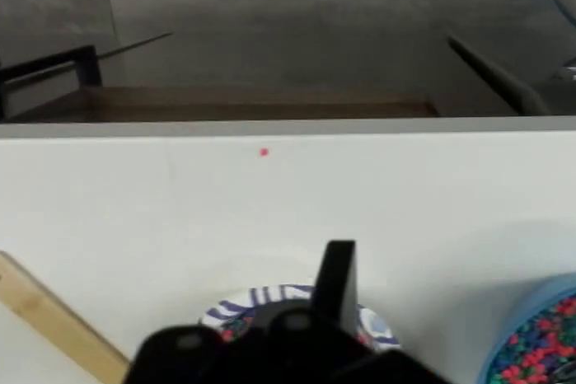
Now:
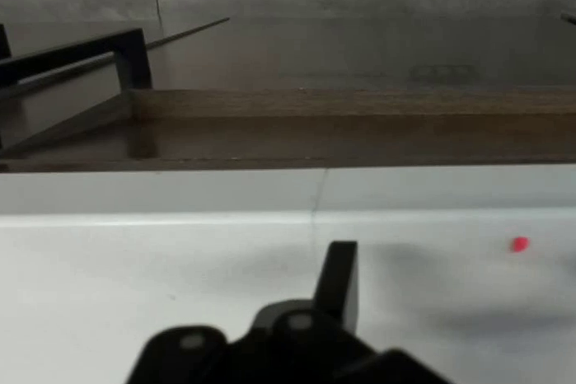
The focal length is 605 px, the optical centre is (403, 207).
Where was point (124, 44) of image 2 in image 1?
[82, 56]
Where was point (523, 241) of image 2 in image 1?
[265, 151]
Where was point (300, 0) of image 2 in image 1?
[233, 17]
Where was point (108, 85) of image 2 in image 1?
[70, 83]
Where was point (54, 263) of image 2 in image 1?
[44, 161]
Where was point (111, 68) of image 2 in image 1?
[72, 72]
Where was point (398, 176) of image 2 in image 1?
[214, 124]
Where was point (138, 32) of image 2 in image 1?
[91, 47]
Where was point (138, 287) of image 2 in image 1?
[84, 174]
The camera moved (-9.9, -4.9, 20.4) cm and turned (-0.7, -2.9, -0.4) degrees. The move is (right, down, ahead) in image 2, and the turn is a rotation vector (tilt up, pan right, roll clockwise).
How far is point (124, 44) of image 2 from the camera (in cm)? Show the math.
Match in image 1: (82, 56)
Lens distortion: small
With the camera's turn undone = (82, 56) rotated by (0.7, 2.9, 0.4) degrees = (120, 50)
Parallax in y = 50 - 44 = 6 px, too small to triangulate
Depth ~ 40.8 cm
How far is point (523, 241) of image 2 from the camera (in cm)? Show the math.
Match in image 1: (265, 151)
Lens distortion: small
With the camera's turn undone = (265, 151) rotated by (0.7, 2.9, 0.4) degrees = (297, 143)
Parallax in x = 297 - 523 = -226 px
Pixels from centre = 297 - 403 = -106 px
Depth = (focal length * move right - pixels from centre * move ahead) / parallax = (605 * (-9.9) - (-106) * 20.4) / (-226) = (-5989.5 - (-2162.4)) / (-226) = -3827.1 / (-226) = 16.9 cm
